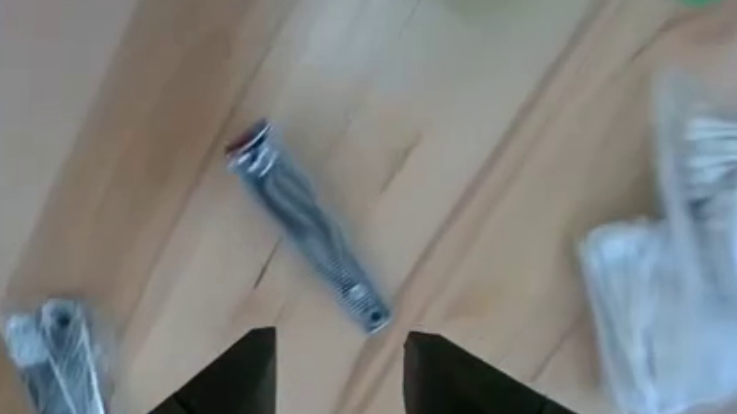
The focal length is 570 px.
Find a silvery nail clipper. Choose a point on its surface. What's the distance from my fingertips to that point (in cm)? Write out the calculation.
Where the fingertips would meet: at (341, 348), depth: about 10.9 cm
Silvery nail clipper: at (272, 178), depth: about 16.6 cm
Forward = object depth - fingertip depth = 16.6 - 10.9 = 5.7 cm
Right of the fingertips: about -1.4 cm
Down from the fingertips: about -4.0 cm
Total distance = sqrt(forward^2 + right^2 + down^2) = sqrt(5.7^2 + (-1.4)^2 + (-4.0)^2) = 7.1 cm
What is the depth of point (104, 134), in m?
0.155
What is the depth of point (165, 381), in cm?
18.7
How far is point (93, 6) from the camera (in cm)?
14.3
